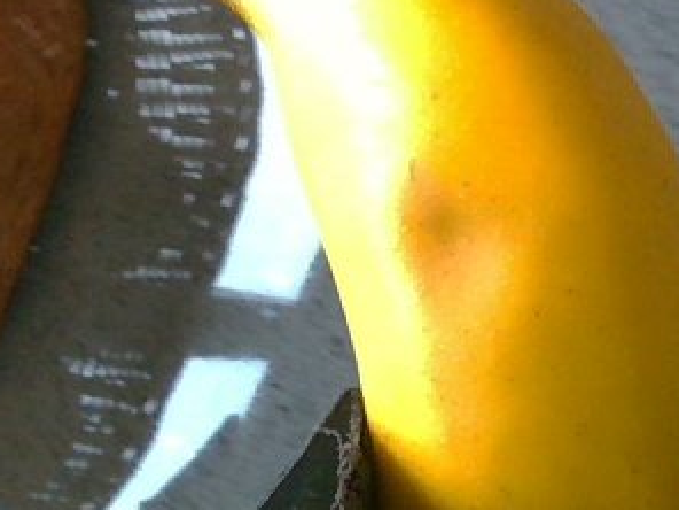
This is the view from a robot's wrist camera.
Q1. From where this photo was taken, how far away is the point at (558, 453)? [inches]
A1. The distance between the lens and the point at (558, 453) is 3.1 inches.

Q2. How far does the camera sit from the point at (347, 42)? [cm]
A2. In this image, the depth of the point at (347, 42) is roughly 9.0 centimetres.

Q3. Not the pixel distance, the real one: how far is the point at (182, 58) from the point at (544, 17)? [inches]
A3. Taking depth into account, the point at (182, 58) and the point at (544, 17) are 11.2 inches apart.

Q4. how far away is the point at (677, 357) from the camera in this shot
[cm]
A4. The camera is separated from the point at (677, 357) by 8.1 centimetres.

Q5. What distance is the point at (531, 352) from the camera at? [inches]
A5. The z-distance from the camera to the point at (531, 352) is 3.1 inches.

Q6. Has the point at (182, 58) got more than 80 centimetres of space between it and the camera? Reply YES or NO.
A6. NO.

